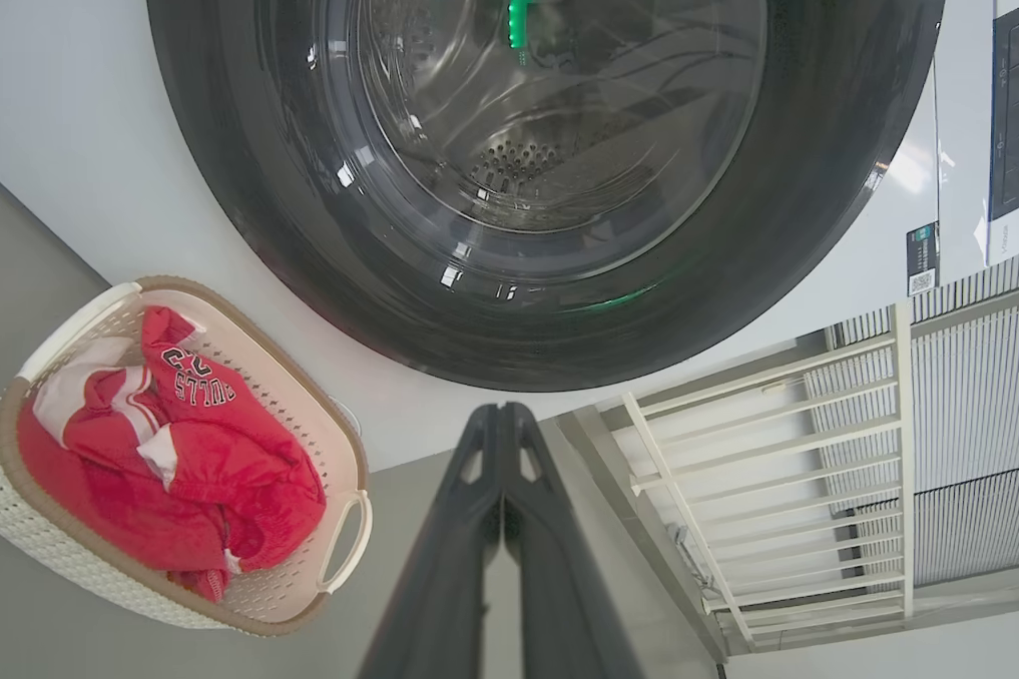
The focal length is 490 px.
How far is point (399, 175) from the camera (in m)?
0.42
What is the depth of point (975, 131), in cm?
34.3
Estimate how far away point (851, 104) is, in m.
0.30
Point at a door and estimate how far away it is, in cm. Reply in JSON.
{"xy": [821, 188], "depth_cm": 33.4}
